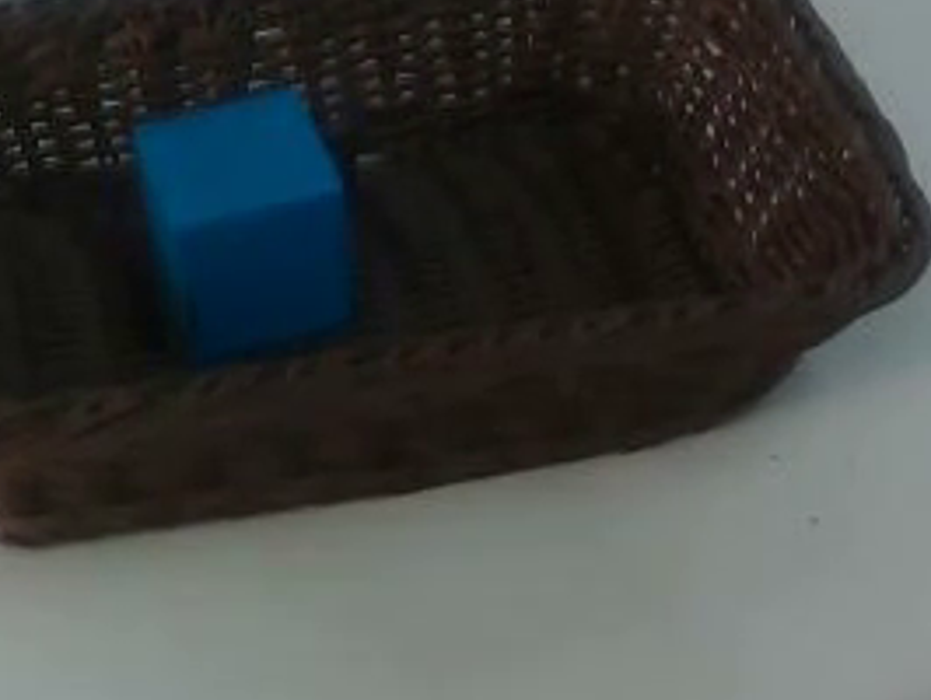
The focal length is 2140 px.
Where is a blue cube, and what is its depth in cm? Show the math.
Position in the image: (250, 225)
Opposite edges: (153, 248), (348, 205)
Apparent size = sqrt((348 - 153)**2 + (248 - 205)**2) = 200 px
Real size ~ 5.5 cm
Distance from the camera = focal length * real size / apparent size = 2140 * 5.5 / 200 = 58.9 cm
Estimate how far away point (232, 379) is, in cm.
54.1
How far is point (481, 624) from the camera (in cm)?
56.6
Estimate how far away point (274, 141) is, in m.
0.60
